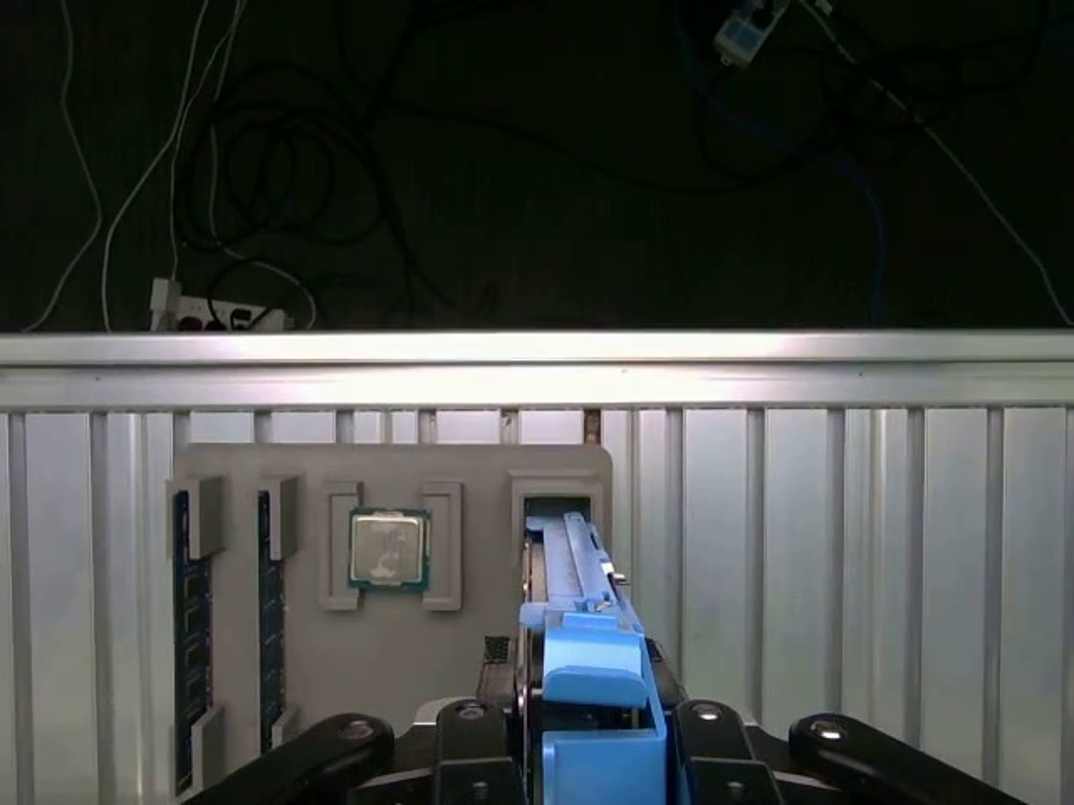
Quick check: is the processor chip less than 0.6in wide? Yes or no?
no
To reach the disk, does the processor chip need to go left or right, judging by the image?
right
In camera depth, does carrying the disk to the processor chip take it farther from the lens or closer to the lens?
farther
